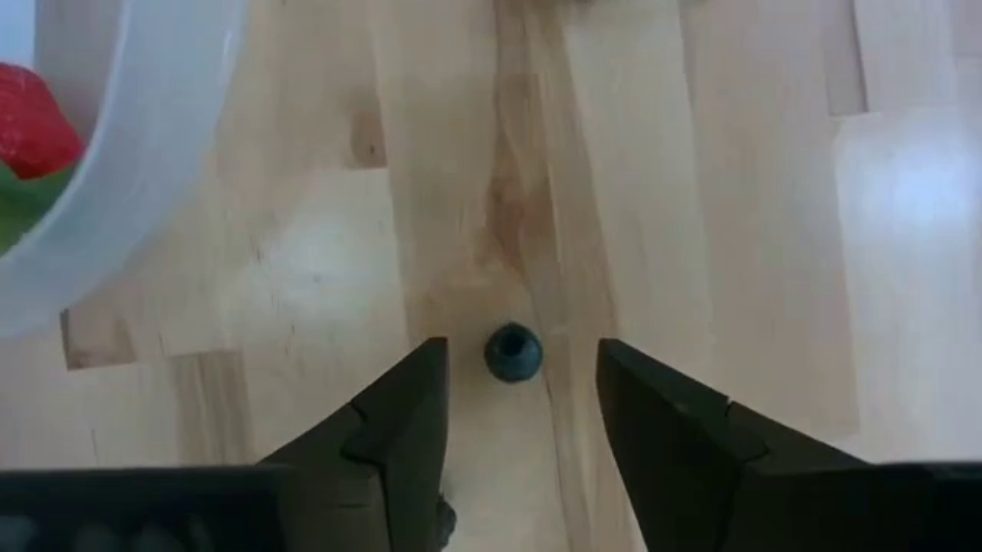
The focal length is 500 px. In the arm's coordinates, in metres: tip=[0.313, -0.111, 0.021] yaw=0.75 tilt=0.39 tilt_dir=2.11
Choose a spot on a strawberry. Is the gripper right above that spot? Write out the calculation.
Strawberry: at (31, 124)
Spot straight below the gripper: (518, 345)
Offset right in the picture ≈ -0.106 m
Offset up in the picture ≈ 0.050 m
Picture right, in the arm's axes = (cos(yaw), sin(yaw)) = (cos(0.75), sin(0.75)) = (0.732, 0.682)
Picture up, in the arm's axes = (-sin(yaw), cos(yaw)) = (-0.682, 0.732)
Move = offset right · picture right + offset up · picture up = -0.106 · (0.732, 0.682) + 0.050 · (-0.682, 0.732) = (-0.112, -0.036) m
Goal = tip + move = (0.313, -0.111) + (-0.112, -0.036) = (0.201, -0.147) m
Length of the move = √((-0.112)² + (-0.036)²) = 0.118 m
Lined up (within 0.02 m)? 0.118 ≥ 0.02, so no
